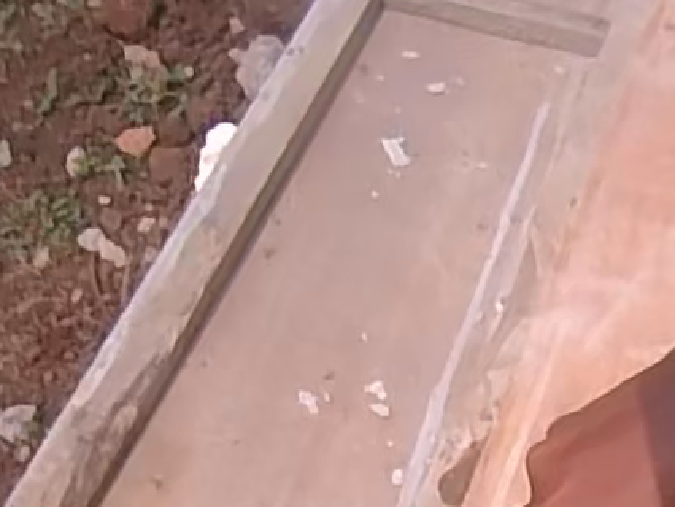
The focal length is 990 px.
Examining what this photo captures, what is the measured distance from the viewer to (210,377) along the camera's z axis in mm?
859

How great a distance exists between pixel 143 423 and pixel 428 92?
454mm

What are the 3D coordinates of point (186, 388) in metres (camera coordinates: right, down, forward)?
(-0.130, 0.116, 0.855)

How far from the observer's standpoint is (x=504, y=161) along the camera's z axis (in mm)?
987

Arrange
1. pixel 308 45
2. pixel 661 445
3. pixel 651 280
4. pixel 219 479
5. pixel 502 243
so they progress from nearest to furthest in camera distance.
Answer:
pixel 661 445, pixel 651 280, pixel 219 479, pixel 502 243, pixel 308 45

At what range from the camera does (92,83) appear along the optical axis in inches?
43.27

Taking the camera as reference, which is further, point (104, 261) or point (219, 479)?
point (104, 261)

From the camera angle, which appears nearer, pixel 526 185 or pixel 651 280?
pixel 651 280

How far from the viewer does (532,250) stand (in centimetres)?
57.9

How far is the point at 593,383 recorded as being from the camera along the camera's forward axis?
0.483 meters

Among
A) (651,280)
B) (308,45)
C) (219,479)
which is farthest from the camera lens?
(308,45)

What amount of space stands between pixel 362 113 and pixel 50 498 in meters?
0.495

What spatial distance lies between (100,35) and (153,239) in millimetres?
279

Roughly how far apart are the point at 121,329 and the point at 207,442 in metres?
0.124

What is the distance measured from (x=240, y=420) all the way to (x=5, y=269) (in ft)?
1.062

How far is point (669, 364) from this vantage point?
37.9 cm

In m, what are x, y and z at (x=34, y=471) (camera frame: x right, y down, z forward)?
(-0.239, 0.171, 0.783)

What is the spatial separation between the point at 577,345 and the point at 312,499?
0.367 metres

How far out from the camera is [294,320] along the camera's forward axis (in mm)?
892

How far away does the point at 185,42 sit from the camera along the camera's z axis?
3.711ft

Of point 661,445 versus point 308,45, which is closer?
point 661,445

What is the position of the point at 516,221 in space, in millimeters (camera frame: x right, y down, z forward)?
(170, -30, 935)

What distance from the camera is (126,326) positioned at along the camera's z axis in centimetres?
85.6
